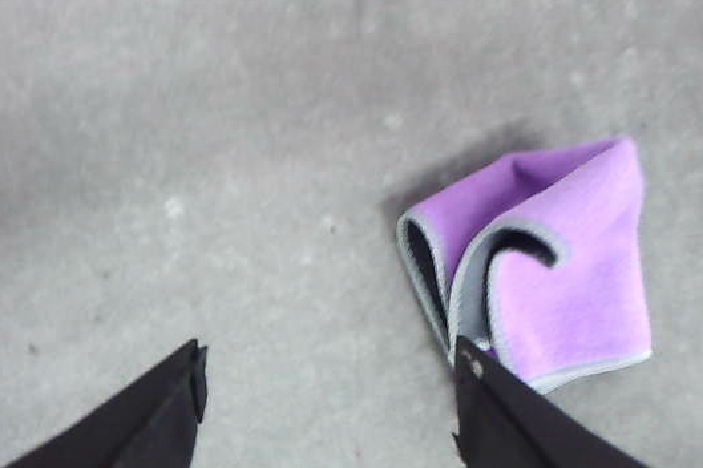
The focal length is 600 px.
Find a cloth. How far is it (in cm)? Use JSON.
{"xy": [566, 224], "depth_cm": 26.8}
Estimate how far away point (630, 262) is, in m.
0.358
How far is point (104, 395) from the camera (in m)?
0.273
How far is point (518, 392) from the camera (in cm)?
10.4
